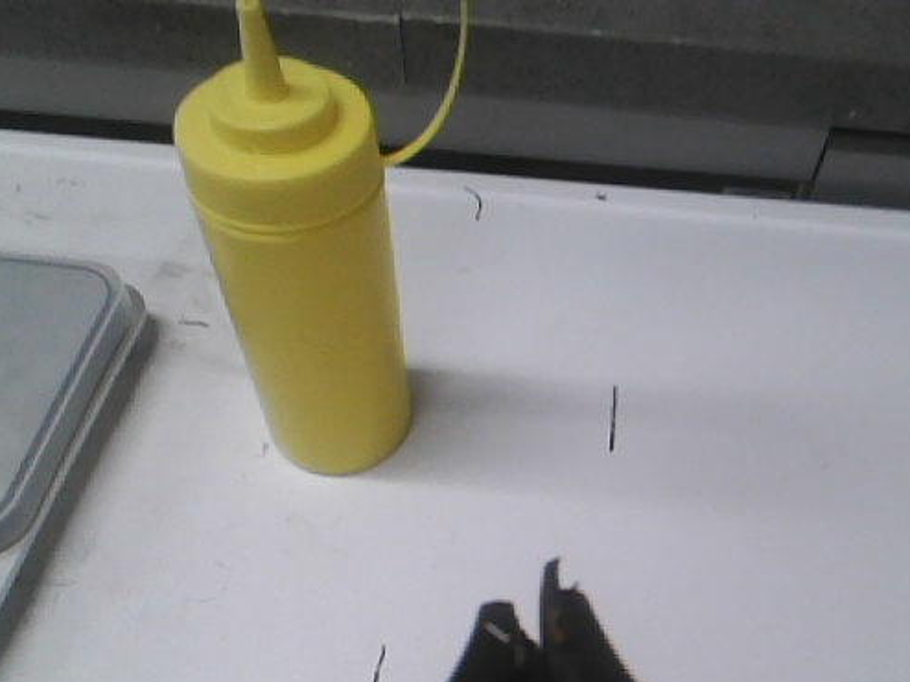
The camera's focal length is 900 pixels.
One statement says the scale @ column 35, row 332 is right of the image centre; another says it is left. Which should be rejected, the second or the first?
the first
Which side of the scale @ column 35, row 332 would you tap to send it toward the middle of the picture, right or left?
left
